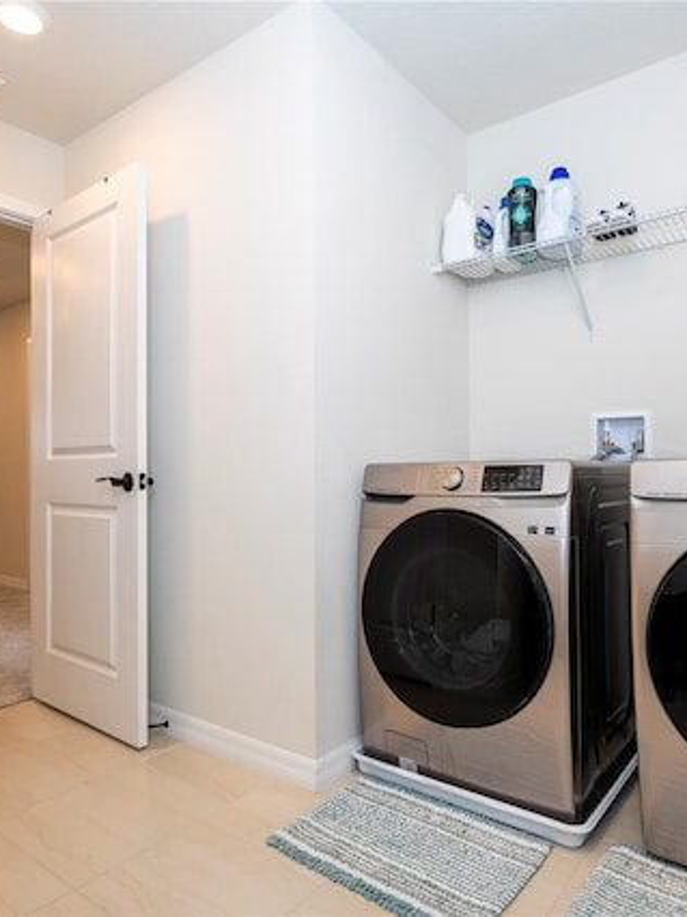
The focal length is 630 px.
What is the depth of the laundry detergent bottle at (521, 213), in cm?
212.1
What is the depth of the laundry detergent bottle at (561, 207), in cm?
207.2
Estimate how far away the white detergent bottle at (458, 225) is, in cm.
223.4
